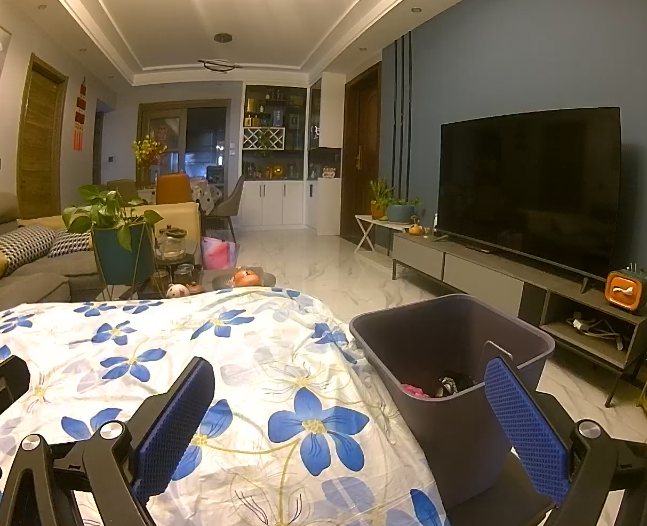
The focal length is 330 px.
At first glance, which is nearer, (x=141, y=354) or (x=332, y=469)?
(x=332, y=469)

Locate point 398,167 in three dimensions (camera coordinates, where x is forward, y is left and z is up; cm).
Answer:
(325.6, -76.0, 99.4)

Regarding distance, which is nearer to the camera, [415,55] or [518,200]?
[518,200]

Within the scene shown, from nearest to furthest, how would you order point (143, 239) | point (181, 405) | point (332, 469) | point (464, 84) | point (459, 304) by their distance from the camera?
point (181, 405), point (332, 469), point (459, 304), point (143, 239), point (464, 84)

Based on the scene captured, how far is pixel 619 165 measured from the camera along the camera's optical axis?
3.309 feet

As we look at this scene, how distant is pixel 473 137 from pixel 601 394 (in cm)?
176.6

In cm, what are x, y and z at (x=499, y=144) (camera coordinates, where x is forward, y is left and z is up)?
(176.7, -108.9, 75.8)

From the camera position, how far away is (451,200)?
7.503 feet

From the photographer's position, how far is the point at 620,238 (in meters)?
1.103

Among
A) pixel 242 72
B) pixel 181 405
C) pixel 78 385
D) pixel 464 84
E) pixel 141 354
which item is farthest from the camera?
pixel 242 72

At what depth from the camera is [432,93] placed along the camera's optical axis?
2.575 m

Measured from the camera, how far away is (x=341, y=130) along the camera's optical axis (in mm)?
4607

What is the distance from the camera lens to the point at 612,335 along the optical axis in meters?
1.036

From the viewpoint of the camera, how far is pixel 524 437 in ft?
0.240

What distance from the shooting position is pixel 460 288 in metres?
1.904

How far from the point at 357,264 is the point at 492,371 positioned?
308.8 centimetres

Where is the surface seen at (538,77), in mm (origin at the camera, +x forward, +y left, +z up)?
(1495, -1314, 1182)

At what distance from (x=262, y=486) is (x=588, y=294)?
157.6 centimetres

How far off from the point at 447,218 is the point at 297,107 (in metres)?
3.655

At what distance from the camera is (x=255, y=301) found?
442 mm

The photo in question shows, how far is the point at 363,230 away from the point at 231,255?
170.0 cm

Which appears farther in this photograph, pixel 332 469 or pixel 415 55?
pixel 415 55

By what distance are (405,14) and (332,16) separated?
0.915 meters
